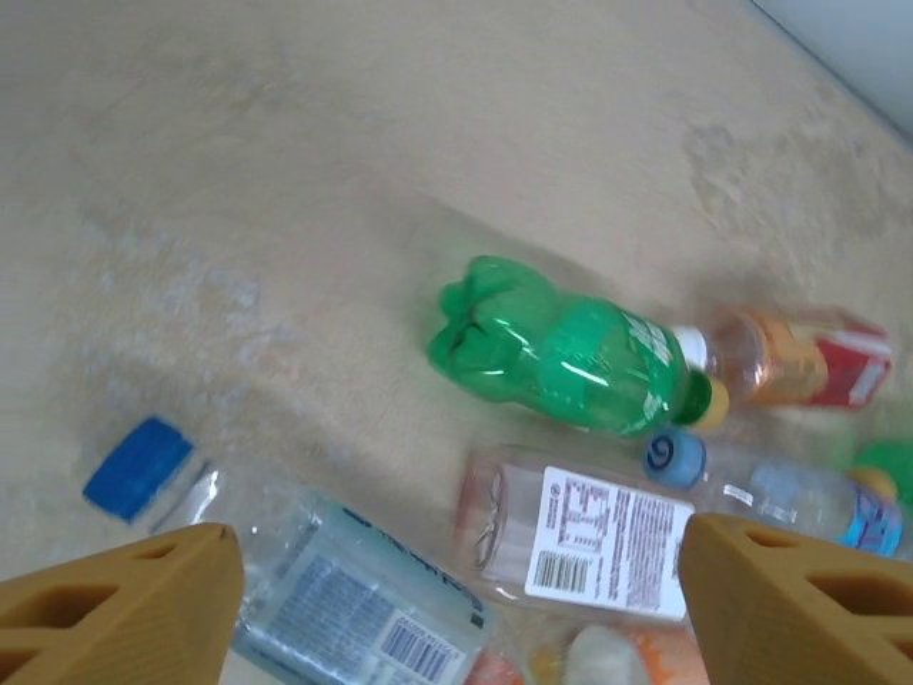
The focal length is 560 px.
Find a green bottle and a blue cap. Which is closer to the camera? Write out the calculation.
Green bottle: at (568, 356), depth ≈ 23.4 cm
Blue cap: at (150, 455), depth ≈ 17.3 cm
Comparison: 17.3 < 23.4
Answer: blue cap
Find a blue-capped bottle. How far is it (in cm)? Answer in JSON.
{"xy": [344, 607], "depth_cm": 18.0}
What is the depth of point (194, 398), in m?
0.216
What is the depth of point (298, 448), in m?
0.231
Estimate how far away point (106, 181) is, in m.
0.213
